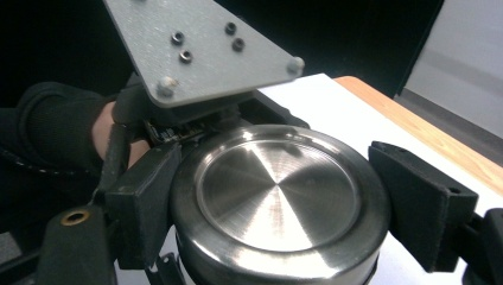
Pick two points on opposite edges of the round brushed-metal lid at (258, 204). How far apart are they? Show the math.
Real span ≈ 6.4 cm
Edge pixels: (171, 204), (388, 204)
Span in the image = 388 - 171 = 217 px
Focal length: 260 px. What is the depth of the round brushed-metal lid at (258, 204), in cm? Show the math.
Distance from the camera = focal length * real span / span in the image = 260 * 6.4 / 217 = 7.7 cm
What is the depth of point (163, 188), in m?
0.076
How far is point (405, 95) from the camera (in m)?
1.815
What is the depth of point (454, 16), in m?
1.441
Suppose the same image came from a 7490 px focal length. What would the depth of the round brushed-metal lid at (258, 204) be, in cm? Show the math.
Distance from the camera = focal length * real span / span in the image = 7490 * 6.4 / 217 = 220.9 cm
